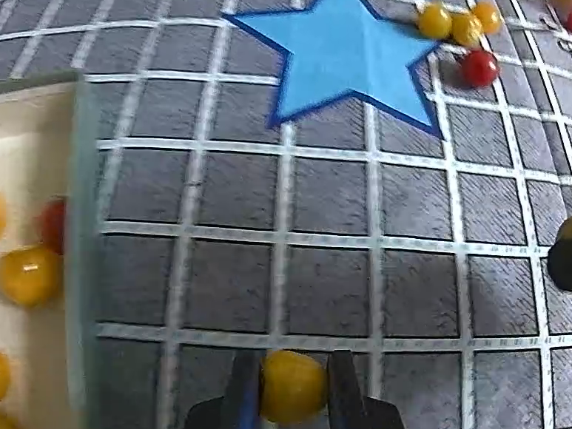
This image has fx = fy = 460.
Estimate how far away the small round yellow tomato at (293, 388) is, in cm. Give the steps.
True span ≈ 1.8 cm
Opposite edges: (292, 423), (295, 352)
Apparent span = √((295 − 292)² + (423 − 352)²) = 71 px
Distance = focal length × true span ÷ apparent span = 460 × 1.8 ÷ 71 = 11.7 cm
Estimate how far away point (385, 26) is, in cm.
24.0
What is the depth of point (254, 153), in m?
0.20
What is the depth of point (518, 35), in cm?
25.2
